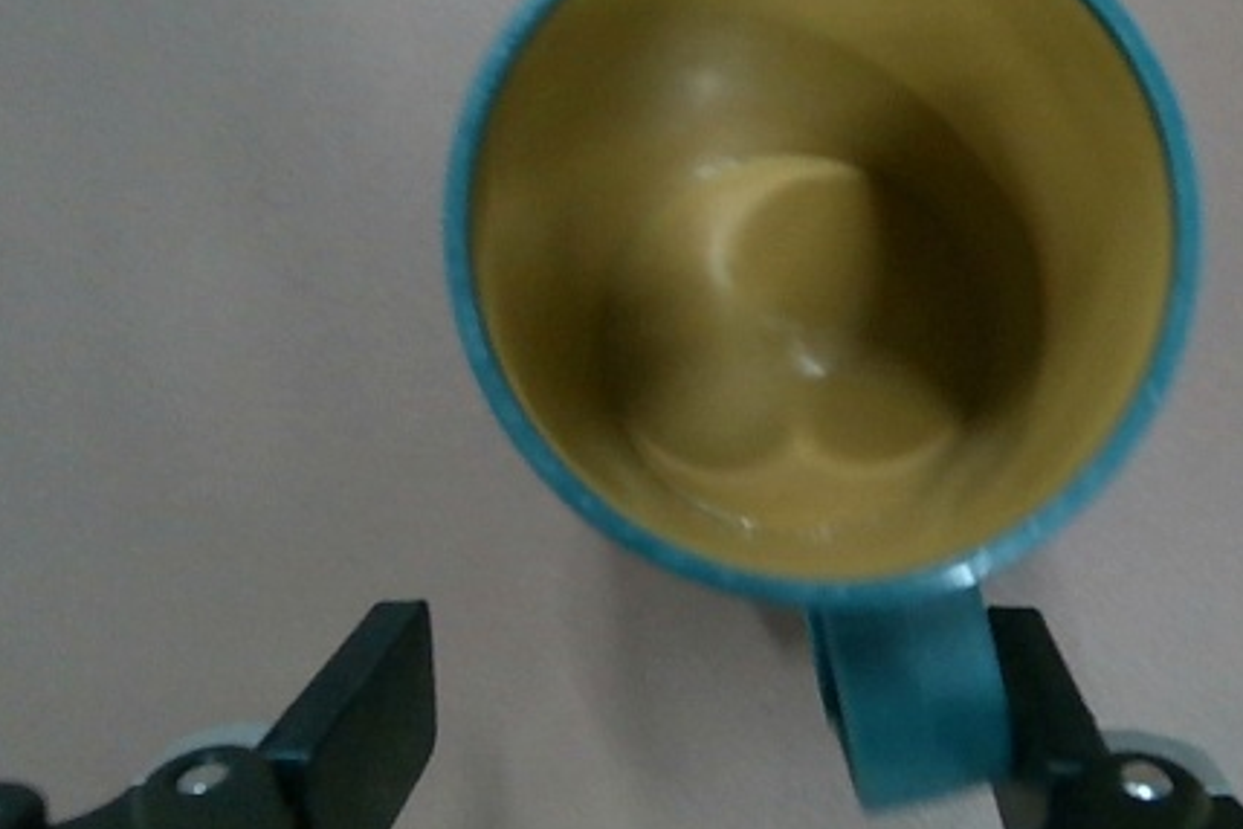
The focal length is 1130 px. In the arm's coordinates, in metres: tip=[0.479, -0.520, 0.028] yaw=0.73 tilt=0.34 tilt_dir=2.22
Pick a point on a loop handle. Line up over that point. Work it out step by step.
Loop handle: at (899, 697)
Spot straight below the gripper: (714, 661)
Offset right in the picture ≈ 0.023 m
Offset up in the picture ≈ 0.003 m
Picture right, in the arm's axes = (cos(yaw), sin(yaw)) = (cos(0.73), sin(0.73)) = (0.745, 0.667)
Picture up, in the arm's axes = (-sin(yaw), cos(yaw)) = (-0.667, 0.745)
Move = offset right * picture right + offset up * picture up = 0.023 * (0.745, 0.667) + 0.003 * (-0.667, 0.745) = (0.015, 0.018) m
Target = tip + move = (0.479, -0.520) + (0.015, 0.018) = (0.494, -0.502) m
Distance to move = sqrt(0.015^2 + 0.018^2) = 0.023 m
Lined up before moving (within 0.02 m)? 0.023 >= 0.02, so no
